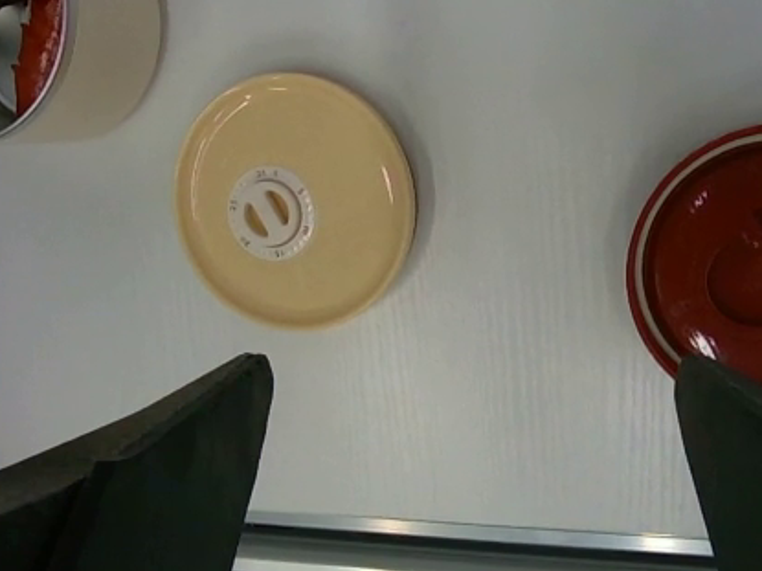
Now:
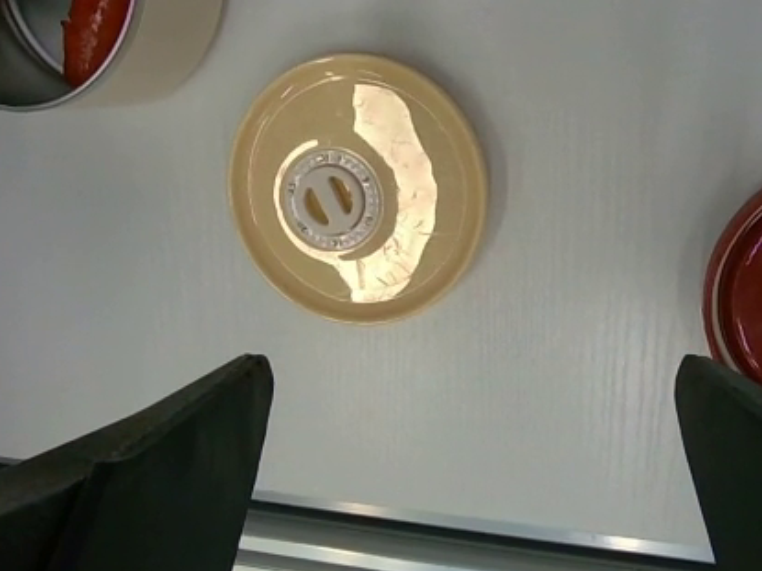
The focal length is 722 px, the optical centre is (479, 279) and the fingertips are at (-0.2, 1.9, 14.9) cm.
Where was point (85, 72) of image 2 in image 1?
[33, 108]
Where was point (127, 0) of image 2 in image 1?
[61, 36]
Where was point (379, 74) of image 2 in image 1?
[305, 92]
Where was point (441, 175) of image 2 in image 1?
[369, 183]
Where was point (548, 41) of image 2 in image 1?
[460, 49]
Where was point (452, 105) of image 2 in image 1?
[374, 116]
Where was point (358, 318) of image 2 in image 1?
[302, 325]
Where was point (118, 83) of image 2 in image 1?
[60, 114]
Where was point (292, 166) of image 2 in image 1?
[232, 183]
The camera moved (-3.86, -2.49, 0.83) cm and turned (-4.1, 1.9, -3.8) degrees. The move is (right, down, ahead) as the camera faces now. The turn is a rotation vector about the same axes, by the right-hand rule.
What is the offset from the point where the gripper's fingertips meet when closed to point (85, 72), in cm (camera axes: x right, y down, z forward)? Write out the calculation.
Same point in image 1: (33, 108)
Lens distortion: small
Corrected for the turn = (33, 108) rotated by (4.1, -1.9, 3.8) degrees = (4, 17)
Disparity in x = 4 - 85 = -81 px
Pixels from centre = 4 - 479 = -475 px
Depth = (focal length * move right - pixels from centre * move ahead) / disparity = (722 * (-3.86) - (-475) * 0.83) / (-81) = (-2786.92 - (-394.25)) / (-81) = -2392.67 / (-81) = 29.5 cm
Right of the camera ~ -16.3 cm
Down from the camera ~ -8.6 cm
Offset = (right, down, depth) - fingertips = (-16.3, -8.6, 29.5) - (-0.2, 1.9, 14.9) = (-16.1, -10.5, 14.6) cm
Between the fingers? no
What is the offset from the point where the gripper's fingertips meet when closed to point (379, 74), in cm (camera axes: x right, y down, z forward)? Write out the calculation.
Same point in image 1: (305, 92)
Lens distortion: small
Corrected for the turn = (305, 92) rotated by (4.1, -1.9, 3.8) degrees = (290, 22)
Disparity in x = 290 - 379 = -89 px
Pixels from centre = 290 - 479 = -189 px
Depth = (focal length * move right - pixels from centre * move ahead) / disparity = (722 * (-3.86) - (-189) * 0.83) / (-89) = (-2786.92 - (-156.87)) / (-89) = -2630.05 / (-89) = 29.6 cm
Right of the camera = (x - centre x) * depth / focal length = (379 - 479) * 29.6 / 722 = -4.1 cm
Down from the camera = (y - centre y) * depth / focal length = (74 - 279) * 29.6 / 722 = -8.4 cm
Offset = (right, down, depth) - fingertips = (-4.1, -8.4, 29.6) - (-0.2, 1.9, 14.9) = (-3.9, -10.3, 14.7) cm
Between the fingers? no
